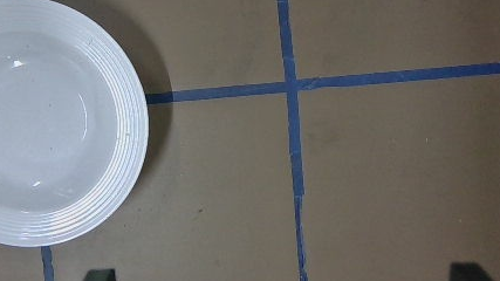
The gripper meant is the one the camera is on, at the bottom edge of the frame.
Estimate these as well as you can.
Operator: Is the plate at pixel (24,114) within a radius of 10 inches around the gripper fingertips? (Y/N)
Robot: N
